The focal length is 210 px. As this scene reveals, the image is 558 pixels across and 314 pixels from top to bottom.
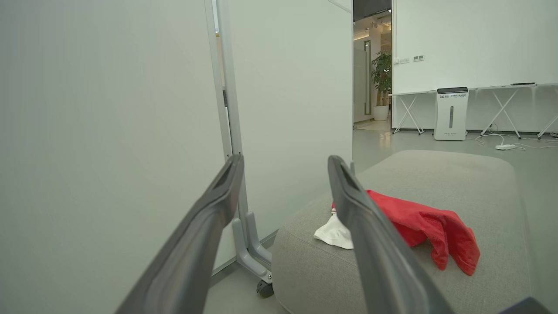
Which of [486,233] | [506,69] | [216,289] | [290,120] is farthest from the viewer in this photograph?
[506,69]

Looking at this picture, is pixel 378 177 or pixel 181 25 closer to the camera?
pixel 181 25

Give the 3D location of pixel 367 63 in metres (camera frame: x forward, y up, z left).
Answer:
(4.381, 1.801, -1.824)

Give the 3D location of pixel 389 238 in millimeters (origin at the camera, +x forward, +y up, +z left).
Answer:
(63, -26, -33)

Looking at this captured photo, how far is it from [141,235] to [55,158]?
295mm

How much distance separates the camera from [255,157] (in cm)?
89.6

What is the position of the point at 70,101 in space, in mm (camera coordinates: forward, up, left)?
(479, 116, 489)

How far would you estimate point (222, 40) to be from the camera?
0.744 m

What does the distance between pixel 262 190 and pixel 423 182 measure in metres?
0.606

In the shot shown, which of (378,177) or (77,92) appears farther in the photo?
(378,177)

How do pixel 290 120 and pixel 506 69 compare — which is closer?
pixel 290 120

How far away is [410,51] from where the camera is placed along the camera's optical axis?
3.141m

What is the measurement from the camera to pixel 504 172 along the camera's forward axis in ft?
2.460

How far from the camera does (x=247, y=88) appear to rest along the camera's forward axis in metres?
0.838

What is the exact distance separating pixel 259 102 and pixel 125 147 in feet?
1.631

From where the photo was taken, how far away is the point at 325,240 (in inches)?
19.74

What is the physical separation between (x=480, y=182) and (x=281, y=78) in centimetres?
82.7

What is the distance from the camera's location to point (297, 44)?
3.308 ft

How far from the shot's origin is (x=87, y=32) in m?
0.487

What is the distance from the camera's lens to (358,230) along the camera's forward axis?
0.241 feet

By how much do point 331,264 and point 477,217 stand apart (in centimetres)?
37.4

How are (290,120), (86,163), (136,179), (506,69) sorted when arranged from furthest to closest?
1. (506,69)
2. (290,120)
3. (136,179)
4. (86,163)

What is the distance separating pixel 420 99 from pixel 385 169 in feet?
9.965
